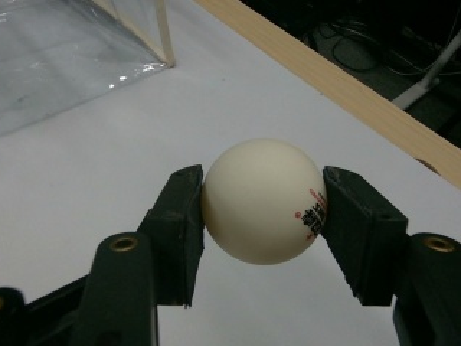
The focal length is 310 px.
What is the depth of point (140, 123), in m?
0.314
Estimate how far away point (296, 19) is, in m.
1.564
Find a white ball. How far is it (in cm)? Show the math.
Pixel: (264, 199)
Edge pixels: (202, 201), (327, 201)
Apparent size = 327 - 202 = 125 px
Physical size ≈ 3.5 cm
Depth = focal length * physical size / apparent size = 310 * 3.5 / 125 = 8.7 cm
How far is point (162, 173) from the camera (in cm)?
28.2
